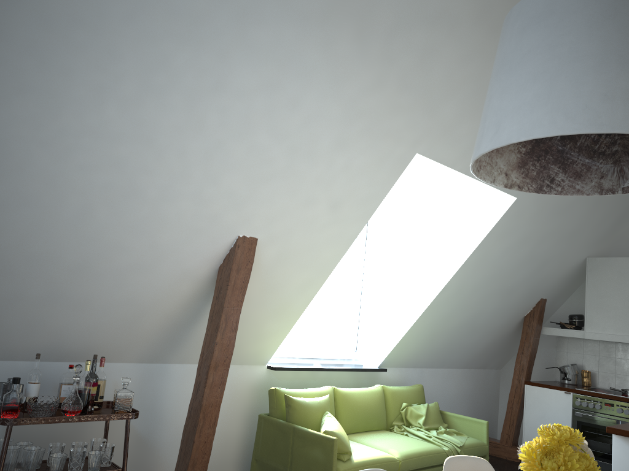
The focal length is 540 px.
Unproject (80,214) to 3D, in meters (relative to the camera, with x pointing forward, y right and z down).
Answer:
(2.87, -1.23, -0.11)

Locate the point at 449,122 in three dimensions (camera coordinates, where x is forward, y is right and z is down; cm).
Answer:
(372, 93, -77)

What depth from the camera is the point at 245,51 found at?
272 cm

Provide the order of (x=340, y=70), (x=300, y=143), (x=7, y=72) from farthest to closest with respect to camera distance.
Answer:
(x=300, y=143) → (x=340, y=70) → (x=7, y=72)

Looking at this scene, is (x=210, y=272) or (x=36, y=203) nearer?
(x=36, y=203)

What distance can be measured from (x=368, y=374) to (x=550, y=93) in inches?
169

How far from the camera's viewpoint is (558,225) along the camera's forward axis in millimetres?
5371

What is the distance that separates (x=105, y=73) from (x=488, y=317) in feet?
15.7

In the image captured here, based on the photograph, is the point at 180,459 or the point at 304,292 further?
the point at 304,292

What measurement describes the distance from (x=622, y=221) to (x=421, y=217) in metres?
2.38

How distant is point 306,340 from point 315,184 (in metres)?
23.4

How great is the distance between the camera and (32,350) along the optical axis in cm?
330

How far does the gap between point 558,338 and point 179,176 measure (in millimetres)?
5471

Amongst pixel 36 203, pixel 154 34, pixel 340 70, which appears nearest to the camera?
pixel 154 34

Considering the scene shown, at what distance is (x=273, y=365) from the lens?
4588 millimetres

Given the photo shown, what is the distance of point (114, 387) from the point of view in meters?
3.70

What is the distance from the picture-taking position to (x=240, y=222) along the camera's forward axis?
11.2 ft

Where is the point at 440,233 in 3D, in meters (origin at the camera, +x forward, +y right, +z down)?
(5.23, 1.21, -0.01)

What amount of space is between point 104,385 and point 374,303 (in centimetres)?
302

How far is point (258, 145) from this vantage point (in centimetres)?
311

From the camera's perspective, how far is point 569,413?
18.8 ft

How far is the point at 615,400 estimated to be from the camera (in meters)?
5.53

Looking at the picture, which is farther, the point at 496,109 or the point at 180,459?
the point at 180,459
